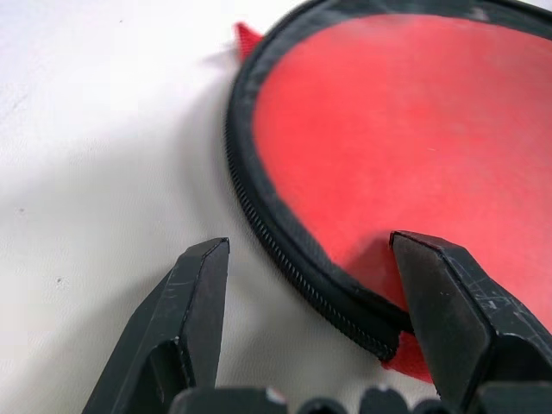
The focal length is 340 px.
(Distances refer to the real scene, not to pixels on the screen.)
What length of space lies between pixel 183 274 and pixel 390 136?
3.78 inches

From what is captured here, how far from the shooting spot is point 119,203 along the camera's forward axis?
0.388 ft

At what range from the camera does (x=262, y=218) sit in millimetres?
105

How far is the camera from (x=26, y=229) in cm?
11.1

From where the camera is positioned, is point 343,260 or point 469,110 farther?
point 469,110

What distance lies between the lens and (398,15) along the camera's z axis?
0.177 meters

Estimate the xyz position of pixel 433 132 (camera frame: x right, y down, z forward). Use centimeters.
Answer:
(6.3, -3.0, 13.5)

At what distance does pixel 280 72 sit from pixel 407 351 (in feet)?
0.373

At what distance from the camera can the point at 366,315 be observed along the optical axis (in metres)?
0.092

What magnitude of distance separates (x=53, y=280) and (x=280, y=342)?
0.235ft

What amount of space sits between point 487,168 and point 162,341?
126mm

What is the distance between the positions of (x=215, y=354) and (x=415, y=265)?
2.15 inches

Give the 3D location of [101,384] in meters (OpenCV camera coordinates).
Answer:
(-0.029, 0.029, 0.056)

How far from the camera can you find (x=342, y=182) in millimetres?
118

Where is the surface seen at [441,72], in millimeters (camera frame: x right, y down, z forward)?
(76, -63, 155)

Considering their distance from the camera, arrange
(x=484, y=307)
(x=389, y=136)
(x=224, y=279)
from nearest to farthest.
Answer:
(x=484, y=307) < (x=224, y=279) < (x=389, y=136)

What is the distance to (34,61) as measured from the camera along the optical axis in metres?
0.153

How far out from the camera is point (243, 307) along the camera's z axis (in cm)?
10.4

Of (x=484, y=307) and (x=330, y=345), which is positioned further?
(x=330, y=345)

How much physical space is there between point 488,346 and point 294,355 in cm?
5.3

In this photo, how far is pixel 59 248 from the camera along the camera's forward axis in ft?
0.355

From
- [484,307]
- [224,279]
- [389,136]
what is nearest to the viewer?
[484,307]

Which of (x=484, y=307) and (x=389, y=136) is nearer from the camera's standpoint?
(x=484, y=307)
